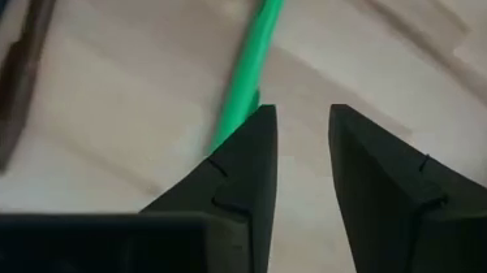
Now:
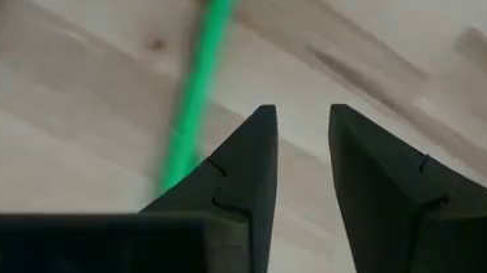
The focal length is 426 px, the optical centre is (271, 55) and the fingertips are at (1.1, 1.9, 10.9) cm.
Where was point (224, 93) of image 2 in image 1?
[283, 35]
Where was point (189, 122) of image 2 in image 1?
[251, 64]
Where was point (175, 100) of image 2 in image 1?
[239, 43]
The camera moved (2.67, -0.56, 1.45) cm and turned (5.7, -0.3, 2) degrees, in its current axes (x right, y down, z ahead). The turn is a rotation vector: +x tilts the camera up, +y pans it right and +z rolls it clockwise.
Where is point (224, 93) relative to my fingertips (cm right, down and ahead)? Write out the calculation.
Match in image 1: (283, 35)
Lens distortion: small
With the camera's turn undone = (283, 35) rotated by (-5.7, 0.3, -2) degrees = (285, 77)
Parallax in x = 285 - 224 = 61 px
Pixels from centre = 285 - 271 = 14 px
Depth = (focal length * move right - pixels from centre * move ahead) / parallax = (426 * 2.67 - 14 * 1.45) / 61 = (1137.42 - 20.3) / 61 = 1117.12 / 61 = 18.3 cm
Right of the camera = (x - centre x) * depth / focal length = (224 - 271) * 18.3 / 426 = -2.0 cm
Down from the camera = (y - centre y) * depth / focal length = (93 - 55) * 18.3 / 426 = 1.6 cm
Offset = (right, down, depth) - fingertips = (-2.0, 1.6, 18.3) - (1.1, 1.9, 10.9) = (-3.1, -0.3, 7.4) cm
Is that point where the fingertips would close? no
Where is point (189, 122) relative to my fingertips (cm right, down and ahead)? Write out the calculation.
Match in image 1: (251, 64)
Lens distortion: small
With the camera's turn undone = (251, 64) rotated by (-5.7, 0.3, -2) degrees = (254, 107)
Parallax in x = 254 - 189 = 65 px
Pixels from centre = 254 - 271 = -17 px
Depth = (focal length * move right - pixels from centre * move ahead) / parallax = (426 * 2.67 - (-17) * 1.45) / 65 = (1137.42 - (-24.65)) / 65 = 1162.07 / 65 = 17.9 cm
Right of the camera = (x - centre x) * depth / focal length = (189 - 271) * 17.9 / 426 = -3.4 cm
Down from the camera = (y - centre y) * depth / focal length = (122 - 55) * 17.9 / 426 = 2.8 cm
Offset = (right, down, depth) - fingertips = (-3.4, 2.8, 17.9) - (1.1, 1.9, 10.9) = (-4.5, 0.9, 7.0) cm
Is that point where the fingertips would close? no
